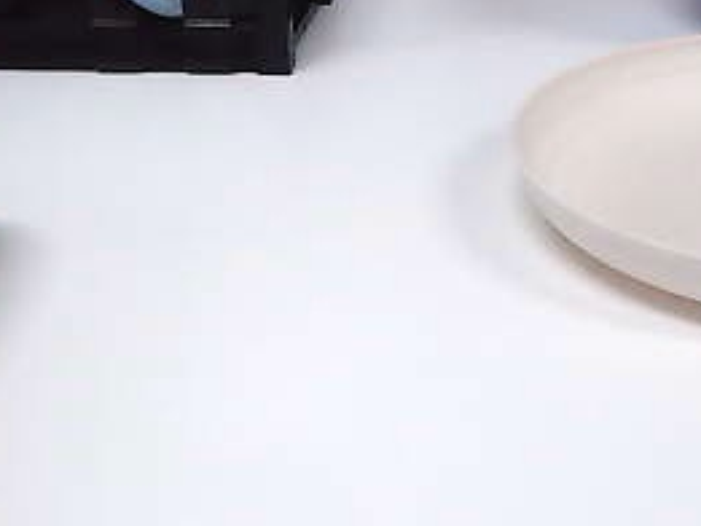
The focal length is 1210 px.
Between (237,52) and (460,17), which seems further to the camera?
(460,17)

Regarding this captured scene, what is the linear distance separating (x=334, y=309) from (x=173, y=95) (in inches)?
8.03

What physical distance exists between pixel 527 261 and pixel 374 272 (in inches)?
2.00

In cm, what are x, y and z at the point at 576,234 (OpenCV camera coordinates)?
(7.1, -0.9, 38.6)

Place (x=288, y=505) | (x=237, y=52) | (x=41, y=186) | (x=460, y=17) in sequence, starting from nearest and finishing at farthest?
1. (x=288, y=505)
2. (x=41, y=186)
3. (x=237, y=52)
4. (x=460, y=17)

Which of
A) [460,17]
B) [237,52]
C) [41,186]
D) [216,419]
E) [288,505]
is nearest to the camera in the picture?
[288,505]

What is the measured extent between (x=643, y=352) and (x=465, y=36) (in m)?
0.280

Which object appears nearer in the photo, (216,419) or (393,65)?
(216,419)

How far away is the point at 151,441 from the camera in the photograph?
1.070ft

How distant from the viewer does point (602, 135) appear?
0.461 m

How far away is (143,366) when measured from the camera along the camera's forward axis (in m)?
0.359

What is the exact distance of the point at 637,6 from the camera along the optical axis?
621 millimetres

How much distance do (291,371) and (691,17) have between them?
0.342 meters

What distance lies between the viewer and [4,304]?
1.292 ft

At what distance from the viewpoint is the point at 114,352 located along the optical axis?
1.203 feet

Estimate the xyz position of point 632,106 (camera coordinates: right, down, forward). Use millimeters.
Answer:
(107, -59, 475)

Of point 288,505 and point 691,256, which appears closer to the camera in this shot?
point 288,505

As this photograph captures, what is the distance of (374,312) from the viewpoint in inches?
14.96

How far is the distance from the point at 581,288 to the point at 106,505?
168mm

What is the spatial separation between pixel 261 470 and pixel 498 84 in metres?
0.276

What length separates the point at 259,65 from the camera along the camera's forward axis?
1.853ft

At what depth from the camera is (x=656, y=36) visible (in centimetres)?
58.4

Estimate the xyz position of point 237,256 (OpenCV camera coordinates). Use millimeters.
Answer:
(-39, -2, 418)
